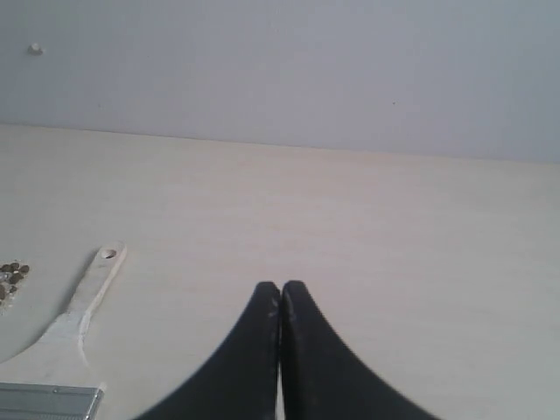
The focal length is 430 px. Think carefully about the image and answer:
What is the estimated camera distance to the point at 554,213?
1.778 feet

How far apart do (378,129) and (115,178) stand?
39.1 cm

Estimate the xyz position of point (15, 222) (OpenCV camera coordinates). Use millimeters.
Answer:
(-294, 32, 486)

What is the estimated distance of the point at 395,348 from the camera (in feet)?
1.17

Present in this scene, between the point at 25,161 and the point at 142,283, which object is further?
the point at 25,161

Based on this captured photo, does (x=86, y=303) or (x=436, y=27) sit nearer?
(x=86, y=303)

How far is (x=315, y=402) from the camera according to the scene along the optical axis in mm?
65

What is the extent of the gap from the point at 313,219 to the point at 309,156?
0.565 feet

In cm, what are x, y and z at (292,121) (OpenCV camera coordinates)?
(2.2, -11.4, 67.5)

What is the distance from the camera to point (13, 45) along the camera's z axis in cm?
66.2

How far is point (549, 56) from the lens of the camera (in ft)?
1.93

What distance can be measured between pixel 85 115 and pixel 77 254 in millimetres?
347

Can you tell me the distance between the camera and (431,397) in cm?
31.9

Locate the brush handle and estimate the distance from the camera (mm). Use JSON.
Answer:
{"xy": [88, 298], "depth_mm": 388}

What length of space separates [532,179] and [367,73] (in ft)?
0.91

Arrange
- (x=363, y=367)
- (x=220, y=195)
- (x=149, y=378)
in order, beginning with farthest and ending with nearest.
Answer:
(x=220, y=195) > (x=149, y=378) > (x=363, y=367)

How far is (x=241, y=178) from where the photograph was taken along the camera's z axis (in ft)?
1.94

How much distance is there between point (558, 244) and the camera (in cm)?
48.6
